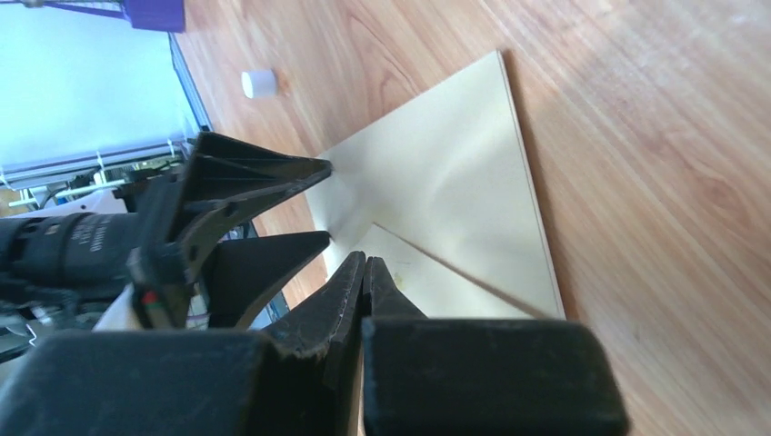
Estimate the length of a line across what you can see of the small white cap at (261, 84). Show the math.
Physical size ≈ 2.6 cm
Edge pixels: (242, 84), (276, 84)
Size in pixels = 276 - 242 = 34 px
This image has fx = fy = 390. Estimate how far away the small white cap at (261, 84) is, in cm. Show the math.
Distance from the camera = focal length * physical size / size in pixels = 390 * 2.6 / 34 = 29.8 cm
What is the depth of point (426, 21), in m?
0.15
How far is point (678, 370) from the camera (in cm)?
10.6
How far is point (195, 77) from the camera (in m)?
0.60
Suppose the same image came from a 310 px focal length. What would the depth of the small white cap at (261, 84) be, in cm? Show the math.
Distance from the camera = focal length * physical size / size in pixels = 310 * 2.6 / 34 = 23.7 cm
